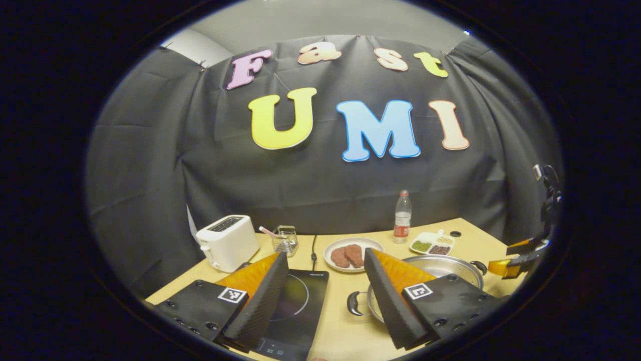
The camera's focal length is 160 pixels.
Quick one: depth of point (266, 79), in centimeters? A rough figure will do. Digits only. 67
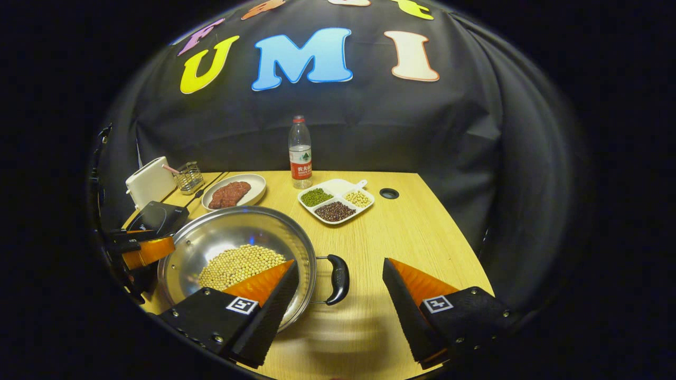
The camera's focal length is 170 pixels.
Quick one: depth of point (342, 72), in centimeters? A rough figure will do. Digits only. 40
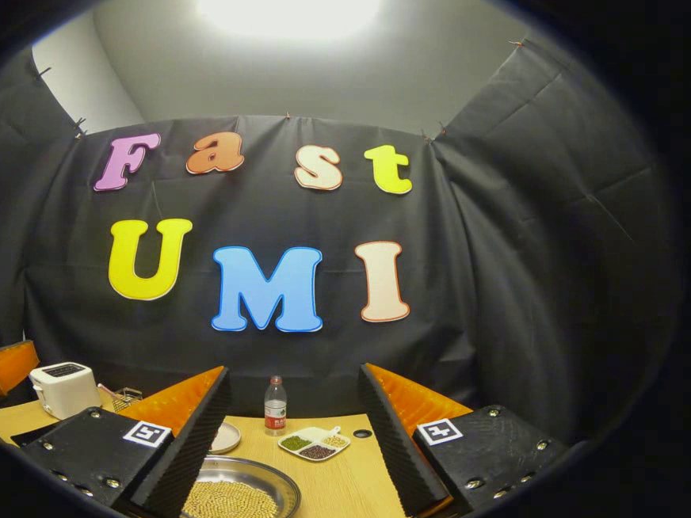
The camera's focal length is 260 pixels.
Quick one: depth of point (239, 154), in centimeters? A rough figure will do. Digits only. 90
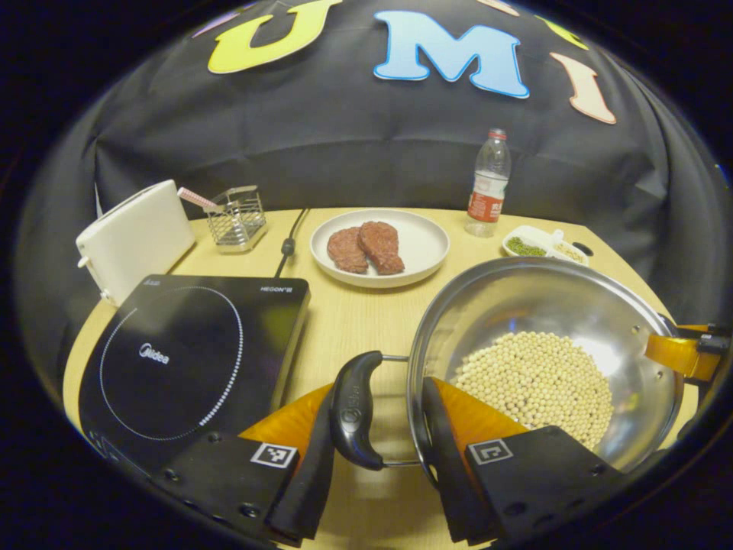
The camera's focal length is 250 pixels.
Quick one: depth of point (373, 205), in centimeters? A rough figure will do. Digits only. 53
